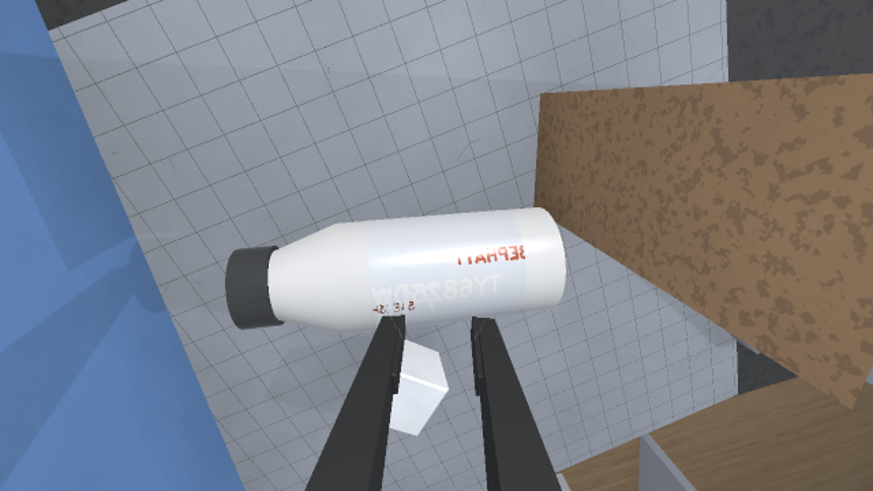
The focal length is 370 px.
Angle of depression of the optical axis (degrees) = 67
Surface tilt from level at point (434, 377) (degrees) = 89
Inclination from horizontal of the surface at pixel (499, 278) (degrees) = 9
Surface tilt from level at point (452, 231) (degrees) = 63
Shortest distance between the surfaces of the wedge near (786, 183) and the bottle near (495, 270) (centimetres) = 0.5
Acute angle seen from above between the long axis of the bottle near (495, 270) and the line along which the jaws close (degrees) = 3
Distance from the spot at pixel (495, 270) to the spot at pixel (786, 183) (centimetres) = 7.9
